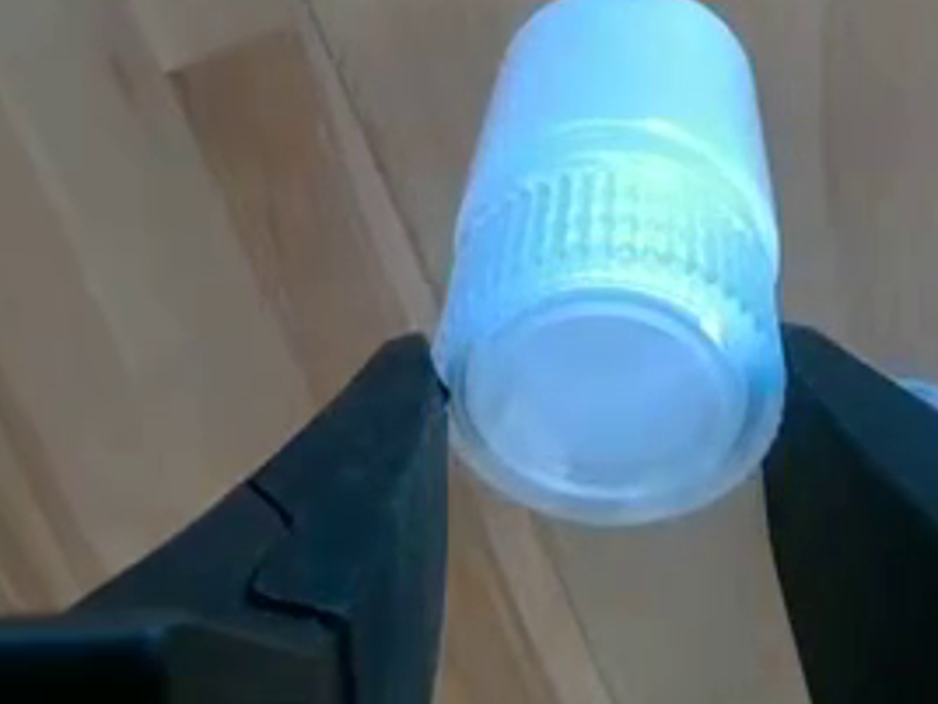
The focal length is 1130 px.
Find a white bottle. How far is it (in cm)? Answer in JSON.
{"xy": [610, 366], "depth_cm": 9.2}
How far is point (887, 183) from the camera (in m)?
0.158
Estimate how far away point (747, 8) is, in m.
0.153
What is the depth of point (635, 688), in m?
0.346
